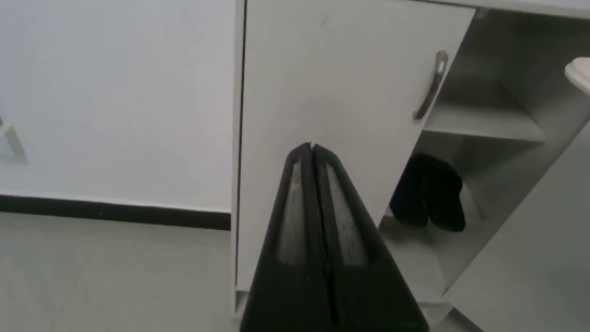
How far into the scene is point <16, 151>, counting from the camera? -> 35.5 inches
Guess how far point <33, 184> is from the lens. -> 39.4 inches
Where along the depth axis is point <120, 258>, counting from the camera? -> 40.0 inches
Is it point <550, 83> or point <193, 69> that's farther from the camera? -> Point <193, 69>
